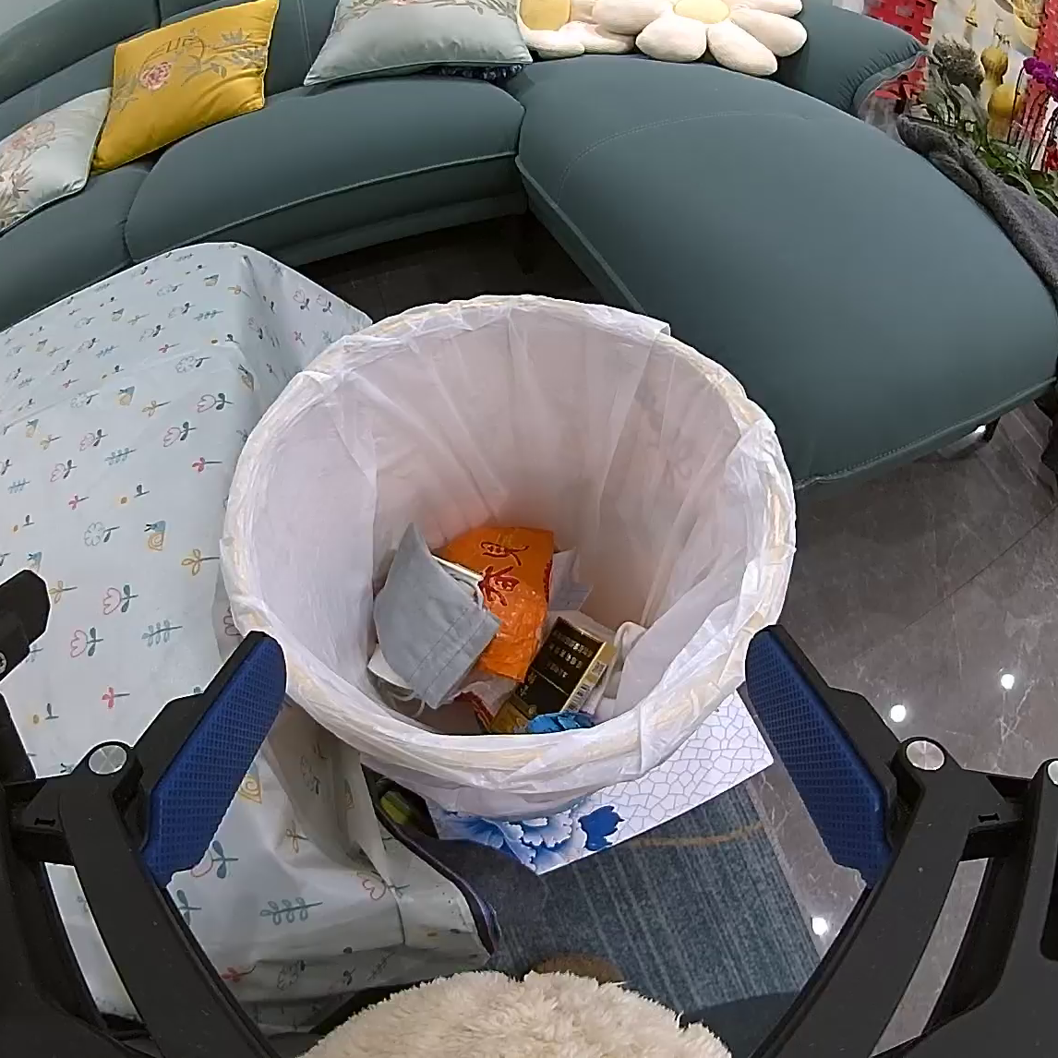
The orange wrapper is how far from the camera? 35.6 centimeters.
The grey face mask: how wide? 7.3 centimeters.
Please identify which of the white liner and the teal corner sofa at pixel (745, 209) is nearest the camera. The white liner.
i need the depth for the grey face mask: 32.2 centimeters.
